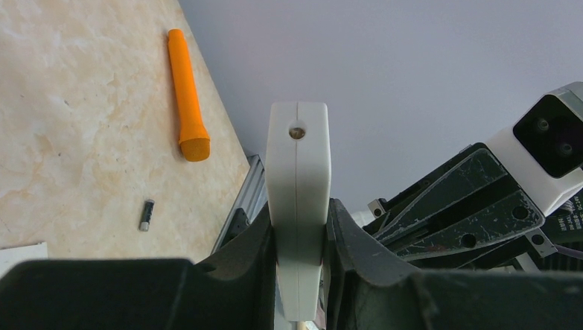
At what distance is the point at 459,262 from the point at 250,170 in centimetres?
63.6

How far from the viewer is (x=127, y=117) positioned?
43.5 centimetres

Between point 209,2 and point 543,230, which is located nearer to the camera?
point 543,230

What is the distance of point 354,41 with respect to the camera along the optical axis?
68.4 centimetres

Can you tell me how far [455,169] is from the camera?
0.646 ft

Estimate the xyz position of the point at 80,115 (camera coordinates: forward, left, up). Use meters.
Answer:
(0.364, 0.234, 0.055)

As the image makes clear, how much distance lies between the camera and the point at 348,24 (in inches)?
26.39

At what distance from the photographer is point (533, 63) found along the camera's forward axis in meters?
0.66

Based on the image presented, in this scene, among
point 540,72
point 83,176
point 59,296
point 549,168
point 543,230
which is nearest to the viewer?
point 59,296

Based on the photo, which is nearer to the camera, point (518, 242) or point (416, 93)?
point (518, 242)

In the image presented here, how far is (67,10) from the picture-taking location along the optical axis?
37.8 centimetres

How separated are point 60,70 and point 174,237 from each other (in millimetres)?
251

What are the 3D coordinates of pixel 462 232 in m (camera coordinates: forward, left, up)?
(0.182, -0.099, -0.039)

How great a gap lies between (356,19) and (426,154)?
1.210ft

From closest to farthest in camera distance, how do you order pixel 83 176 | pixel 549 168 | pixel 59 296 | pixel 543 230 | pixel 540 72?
pixel 59 296
pixel 549 168
pixel 543 230
pixel 83 176
pixel 540 72

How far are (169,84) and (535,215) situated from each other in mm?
529

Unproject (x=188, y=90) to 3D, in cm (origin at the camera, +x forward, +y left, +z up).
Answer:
(54.2, 17.2, 12.4)

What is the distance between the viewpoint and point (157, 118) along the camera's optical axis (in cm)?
49.5

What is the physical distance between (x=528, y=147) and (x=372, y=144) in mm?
606

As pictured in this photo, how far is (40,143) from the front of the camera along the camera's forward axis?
1.034 feet

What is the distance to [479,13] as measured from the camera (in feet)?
2.06

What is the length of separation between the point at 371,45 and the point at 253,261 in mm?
692

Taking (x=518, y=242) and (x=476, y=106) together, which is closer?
(x=518, y=242)
